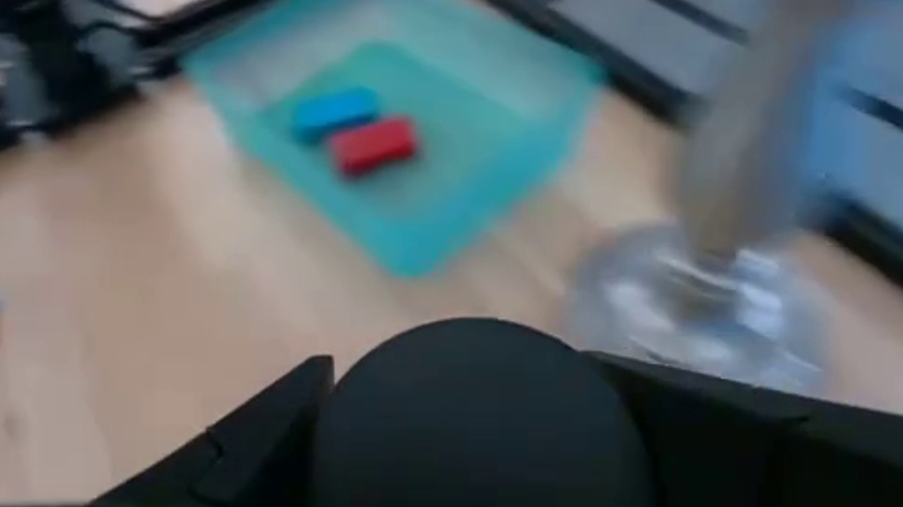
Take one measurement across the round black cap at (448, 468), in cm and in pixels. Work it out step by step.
Actual size ≈ 4.5 cm
Edges: (311, 468), (649, 468)
Apparent size = 649 - 311 = 338 px
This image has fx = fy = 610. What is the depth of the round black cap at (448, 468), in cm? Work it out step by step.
Distance = focal length * actual size / apparent size = 610 * 4.5 / 338 = 8.1 cm
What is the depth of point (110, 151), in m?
0.514
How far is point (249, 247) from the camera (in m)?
0.427
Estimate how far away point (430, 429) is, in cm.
8.1
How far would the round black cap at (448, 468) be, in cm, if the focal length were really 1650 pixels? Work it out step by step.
Distance = focal length * actual size / apparent size = 1650 * 4.5 / 338 = 22.0 cm
